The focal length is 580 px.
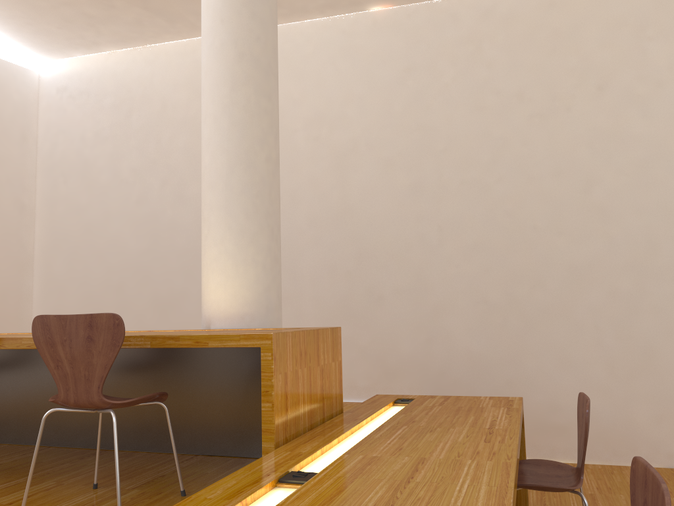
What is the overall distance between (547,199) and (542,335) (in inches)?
38.0

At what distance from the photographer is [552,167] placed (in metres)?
4.19

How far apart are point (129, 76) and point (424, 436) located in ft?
15.3

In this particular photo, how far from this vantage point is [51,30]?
513 centimetres

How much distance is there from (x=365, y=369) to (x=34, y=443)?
2.28 metres

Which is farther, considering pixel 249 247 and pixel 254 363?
pixel 249 247

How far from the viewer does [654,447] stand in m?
3.82

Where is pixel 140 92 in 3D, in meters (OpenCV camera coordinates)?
(-1.81, -1.48, 5.39)

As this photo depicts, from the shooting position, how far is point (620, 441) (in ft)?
12.8

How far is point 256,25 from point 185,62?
7.76 feet

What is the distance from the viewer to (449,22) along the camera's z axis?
178 inches

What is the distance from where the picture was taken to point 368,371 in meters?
4.47

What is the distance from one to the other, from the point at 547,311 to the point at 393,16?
102 inches

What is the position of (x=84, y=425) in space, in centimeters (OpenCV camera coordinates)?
(-133, 91, 308)

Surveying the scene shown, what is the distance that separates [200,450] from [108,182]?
3.35 metres

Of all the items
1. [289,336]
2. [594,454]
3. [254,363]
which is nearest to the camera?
[289,336]

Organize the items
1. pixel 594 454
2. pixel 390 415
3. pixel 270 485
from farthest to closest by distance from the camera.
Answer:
1. pixel 594 454
2. pixel 390 415
3. pixel 270 485

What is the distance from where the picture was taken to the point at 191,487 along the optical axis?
7.60ft

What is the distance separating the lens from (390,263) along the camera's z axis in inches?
177

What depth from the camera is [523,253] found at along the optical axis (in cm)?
419

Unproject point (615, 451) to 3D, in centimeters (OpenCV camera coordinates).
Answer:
(186, 132, 389)

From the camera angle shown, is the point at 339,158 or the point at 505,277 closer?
the point at 505,277

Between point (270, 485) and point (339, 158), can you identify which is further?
point (339, 158)
